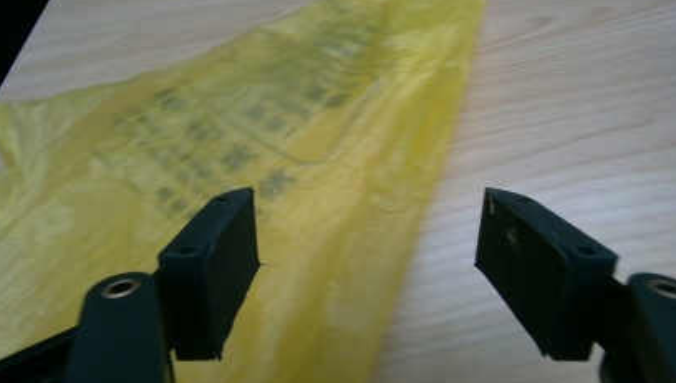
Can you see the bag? Yes
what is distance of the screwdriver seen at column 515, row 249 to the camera I can't tell, because I don't see any screwdriver.
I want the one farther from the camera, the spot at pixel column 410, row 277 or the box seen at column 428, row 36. I'd need a view that shows the box, and this one doesn't.
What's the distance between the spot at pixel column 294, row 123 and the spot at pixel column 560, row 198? The Euclidean distance from the spot at pixel column 294, row 123 to the spot at pixel column 560, row 198 measures 13 cm.
